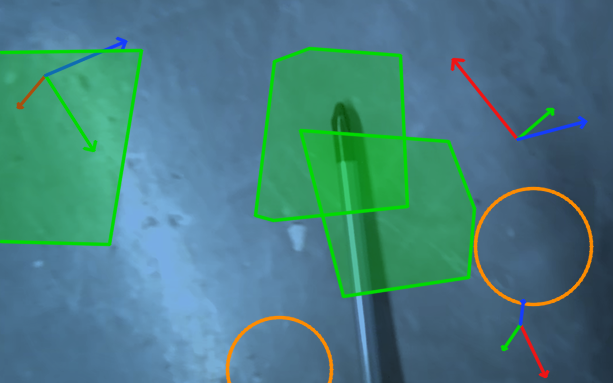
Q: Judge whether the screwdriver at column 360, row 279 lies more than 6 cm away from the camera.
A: yes
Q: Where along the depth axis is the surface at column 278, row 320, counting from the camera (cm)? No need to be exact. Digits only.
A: 10
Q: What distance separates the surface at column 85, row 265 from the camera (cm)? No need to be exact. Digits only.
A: 10
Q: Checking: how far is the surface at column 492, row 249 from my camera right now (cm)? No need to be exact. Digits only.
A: 9
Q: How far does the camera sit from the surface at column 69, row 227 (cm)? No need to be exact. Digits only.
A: 10
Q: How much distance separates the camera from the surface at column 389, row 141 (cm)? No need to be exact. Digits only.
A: 9
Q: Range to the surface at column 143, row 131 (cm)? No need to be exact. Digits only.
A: 10
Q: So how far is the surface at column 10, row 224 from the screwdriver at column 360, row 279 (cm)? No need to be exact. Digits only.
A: 8
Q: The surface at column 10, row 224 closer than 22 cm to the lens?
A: yes
